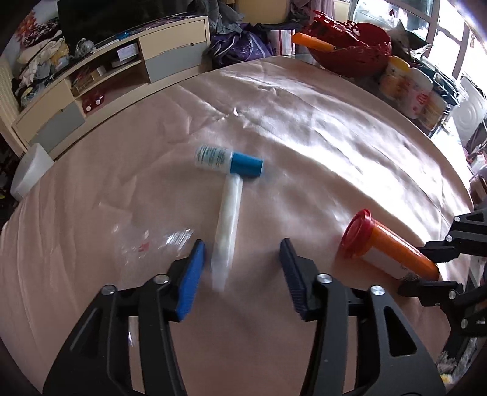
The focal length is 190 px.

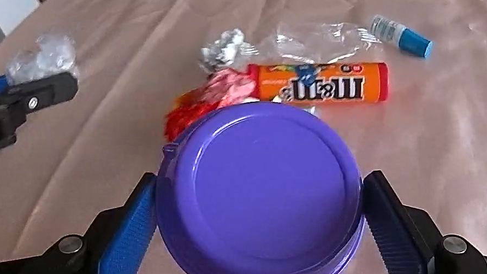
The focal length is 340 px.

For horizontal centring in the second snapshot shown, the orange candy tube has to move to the left.
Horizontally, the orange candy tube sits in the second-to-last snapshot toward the right.
